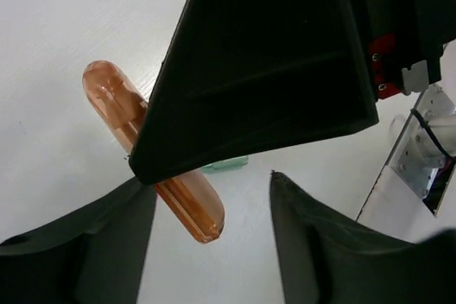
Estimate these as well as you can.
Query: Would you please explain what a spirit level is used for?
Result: A spirit level is used to check whether a surface is perfectly horizontal or vertical.
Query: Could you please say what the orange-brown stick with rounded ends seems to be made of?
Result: It seems to be made of a smooth, shiny material, possibly plastic, though I can't be certain.
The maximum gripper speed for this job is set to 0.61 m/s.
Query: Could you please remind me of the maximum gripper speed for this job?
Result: The maximum gripper speed for this job is 0.61 m/s.
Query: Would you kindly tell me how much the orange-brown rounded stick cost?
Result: I'm sorry, but the photo can't show what the orange-brown stick cost.
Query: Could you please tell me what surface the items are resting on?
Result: A plain white tabletop
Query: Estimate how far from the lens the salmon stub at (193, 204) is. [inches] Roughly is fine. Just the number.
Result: 5
